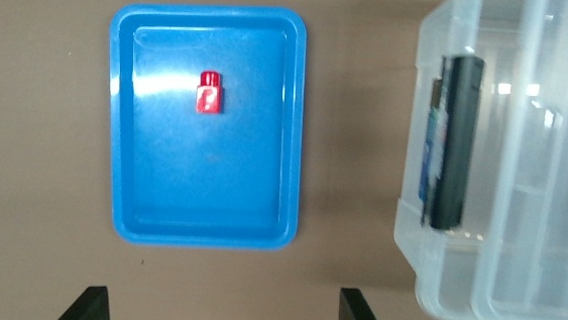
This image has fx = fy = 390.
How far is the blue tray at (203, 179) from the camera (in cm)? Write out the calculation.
Actual size ≈ 33.3 cm
Edges: (202, 246), (208, 6)
Size in the image = √((208 - 202)² + (246 - 6)²) = 240 px
Distance from the camera = focal length · actual size / size in the image = 390 · 33.3 / 240 = 54.1 cm
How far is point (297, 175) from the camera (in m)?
0.550
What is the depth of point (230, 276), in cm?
59.9
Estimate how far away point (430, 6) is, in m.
0.534
